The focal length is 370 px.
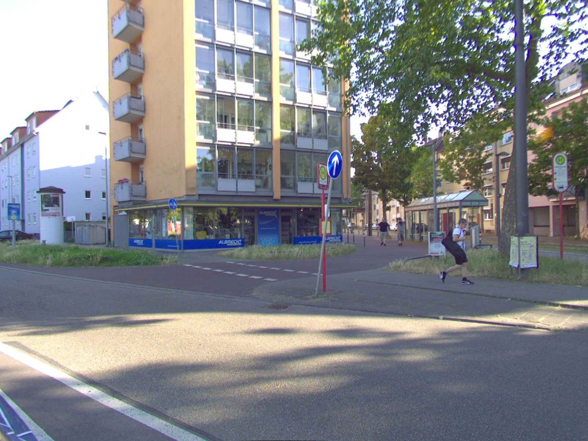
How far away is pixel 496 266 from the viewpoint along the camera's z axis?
38.7ft

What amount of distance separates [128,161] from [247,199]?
31.1 feet

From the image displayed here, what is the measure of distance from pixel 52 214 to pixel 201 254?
39.3 ft

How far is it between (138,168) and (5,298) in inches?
750

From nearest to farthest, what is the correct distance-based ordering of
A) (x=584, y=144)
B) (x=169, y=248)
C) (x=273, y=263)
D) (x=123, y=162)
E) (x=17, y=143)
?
(x=273, y=263)
(x=169, y=248)
(x=123, y=162)
(x=584, y=144)
(x=17, y=143)

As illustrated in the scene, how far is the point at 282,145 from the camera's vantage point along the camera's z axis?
73.4ft

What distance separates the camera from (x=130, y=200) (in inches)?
916

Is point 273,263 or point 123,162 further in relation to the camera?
point 123,162

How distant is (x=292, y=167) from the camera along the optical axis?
24.2 metres

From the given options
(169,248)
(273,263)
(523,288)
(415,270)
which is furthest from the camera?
(169,248)

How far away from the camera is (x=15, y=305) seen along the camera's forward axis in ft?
24.4

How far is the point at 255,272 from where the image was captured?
12953 millimetres

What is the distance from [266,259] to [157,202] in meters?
9.95

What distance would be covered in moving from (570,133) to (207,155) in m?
28.1

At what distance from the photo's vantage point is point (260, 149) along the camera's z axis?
21721mm

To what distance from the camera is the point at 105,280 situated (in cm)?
1116

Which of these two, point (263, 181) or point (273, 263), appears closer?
point (273, 263)

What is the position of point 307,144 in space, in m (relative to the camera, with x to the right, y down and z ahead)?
(0.86, -4.62, 23.05)

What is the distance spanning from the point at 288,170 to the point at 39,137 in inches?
1359

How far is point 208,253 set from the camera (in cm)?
2067

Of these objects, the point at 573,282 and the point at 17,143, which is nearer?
the point at 573,282

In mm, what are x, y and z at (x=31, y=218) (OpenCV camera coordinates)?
(-32587, -253, 44638)

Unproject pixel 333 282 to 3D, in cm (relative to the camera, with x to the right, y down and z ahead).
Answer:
(112, 172, 1053)
